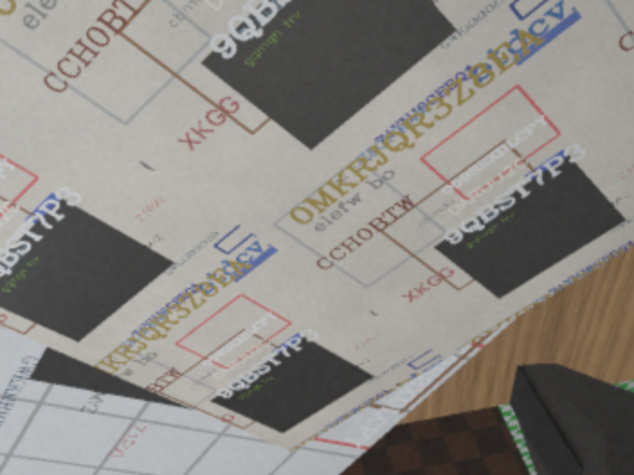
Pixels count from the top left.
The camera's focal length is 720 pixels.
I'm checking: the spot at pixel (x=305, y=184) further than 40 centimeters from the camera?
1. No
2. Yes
1
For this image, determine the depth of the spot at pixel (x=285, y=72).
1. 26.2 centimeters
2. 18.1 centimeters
2
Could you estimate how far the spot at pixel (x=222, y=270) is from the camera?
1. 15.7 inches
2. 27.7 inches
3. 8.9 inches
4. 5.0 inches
3
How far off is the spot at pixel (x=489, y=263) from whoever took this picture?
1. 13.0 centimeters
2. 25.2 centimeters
2
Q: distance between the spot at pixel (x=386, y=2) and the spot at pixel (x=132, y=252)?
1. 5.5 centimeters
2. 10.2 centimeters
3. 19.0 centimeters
2
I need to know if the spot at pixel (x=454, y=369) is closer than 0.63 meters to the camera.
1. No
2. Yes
2
